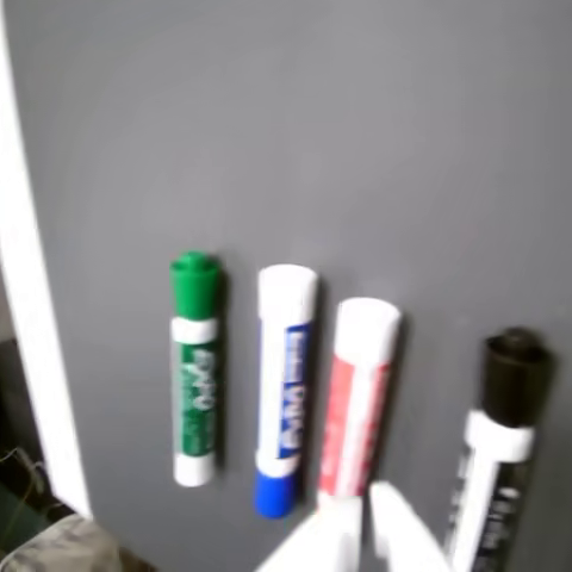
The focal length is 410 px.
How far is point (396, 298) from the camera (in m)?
0.14
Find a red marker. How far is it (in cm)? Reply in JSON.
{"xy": [368, 321], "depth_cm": 13.4}
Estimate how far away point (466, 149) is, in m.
0.12
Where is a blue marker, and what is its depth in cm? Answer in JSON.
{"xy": [286, 285], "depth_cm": 14.8}
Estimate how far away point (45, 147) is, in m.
0.22
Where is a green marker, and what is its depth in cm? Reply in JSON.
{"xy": [193, 271], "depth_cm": 17.4}
